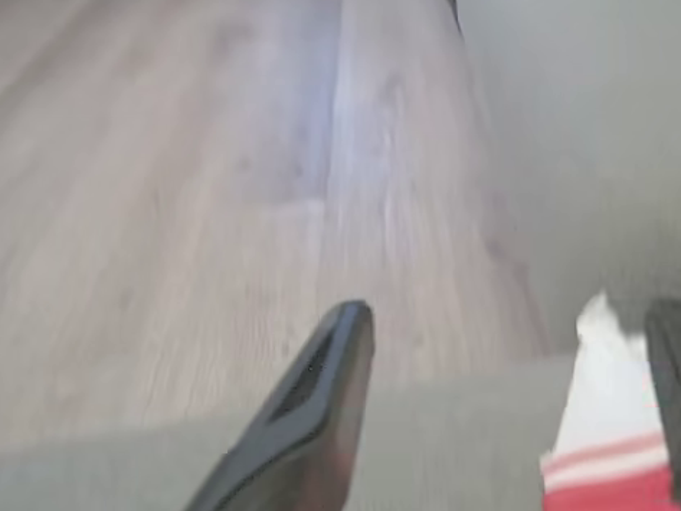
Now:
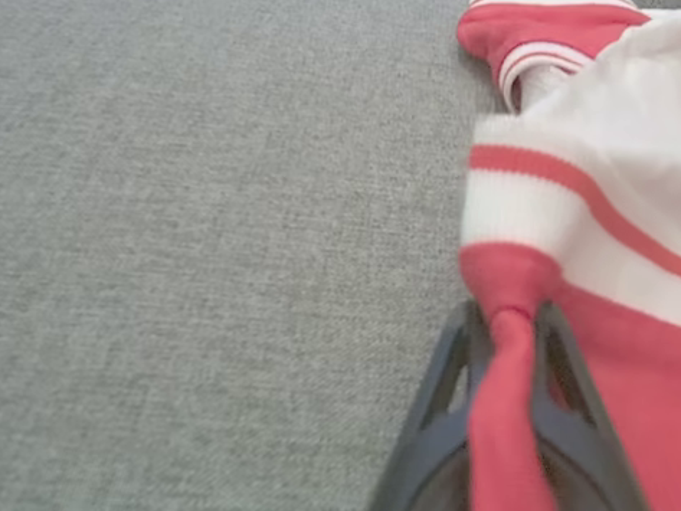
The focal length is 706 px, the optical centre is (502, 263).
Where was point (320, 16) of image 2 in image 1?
out of view
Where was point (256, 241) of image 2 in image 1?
out of view
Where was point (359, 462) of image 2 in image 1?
out of view
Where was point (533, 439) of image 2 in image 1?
out of view
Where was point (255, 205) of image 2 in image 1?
out of view
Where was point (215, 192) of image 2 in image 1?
out of view
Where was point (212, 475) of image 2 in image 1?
out of view
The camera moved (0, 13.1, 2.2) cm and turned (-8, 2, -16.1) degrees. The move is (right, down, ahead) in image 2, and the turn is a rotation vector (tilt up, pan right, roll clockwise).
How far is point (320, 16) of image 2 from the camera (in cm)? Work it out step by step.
Match in image 1: out of view, so can't triangulate
Depth ≈ 23.4 cm
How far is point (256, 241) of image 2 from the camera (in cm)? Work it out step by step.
Match in image 1: out of view, so can't triangulate
Depth ≈ 15.1 cm
